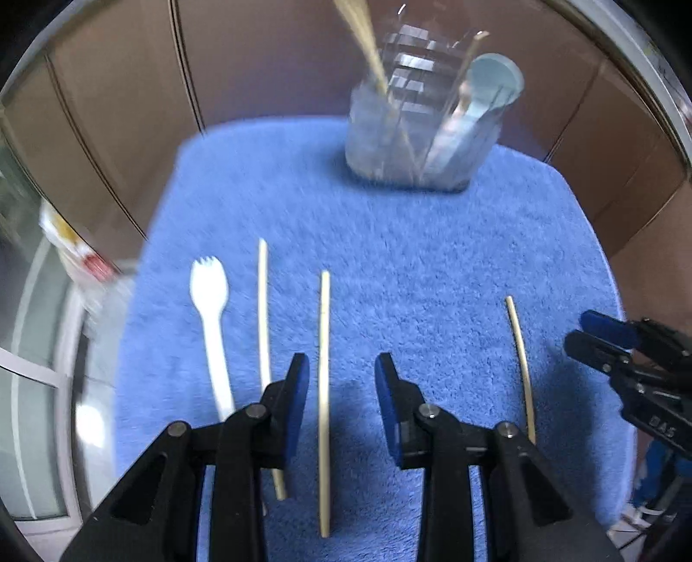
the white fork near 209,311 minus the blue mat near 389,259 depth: -0.034 meters
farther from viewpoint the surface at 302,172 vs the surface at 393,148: The surface at 302,172
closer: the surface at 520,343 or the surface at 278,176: The surface at 520,343
